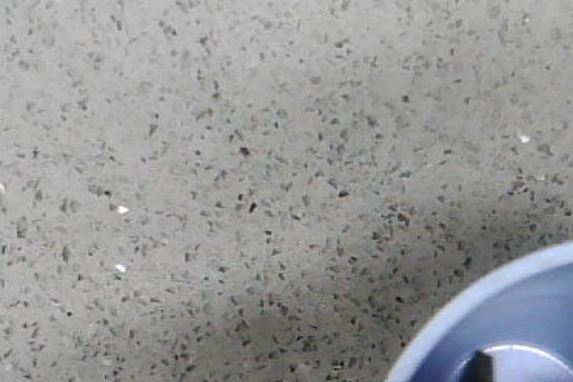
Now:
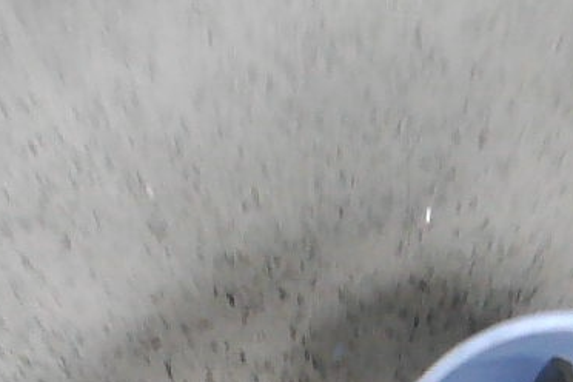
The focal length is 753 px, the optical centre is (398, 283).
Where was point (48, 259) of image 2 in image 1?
out of view
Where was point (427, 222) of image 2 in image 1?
out of view
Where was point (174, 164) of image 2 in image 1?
out of view
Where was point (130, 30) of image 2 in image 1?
out of view
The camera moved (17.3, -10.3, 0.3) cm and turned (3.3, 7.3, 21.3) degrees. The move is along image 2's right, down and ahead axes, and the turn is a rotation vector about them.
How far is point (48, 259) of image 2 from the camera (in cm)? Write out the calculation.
Match in image 1: out of view, so can't triangulate
Depth ≈ 23.6 cm
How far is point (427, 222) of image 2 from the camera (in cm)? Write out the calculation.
Match in image 1: out of view, so can't triangulate
Depth ≈ 24.7 cm
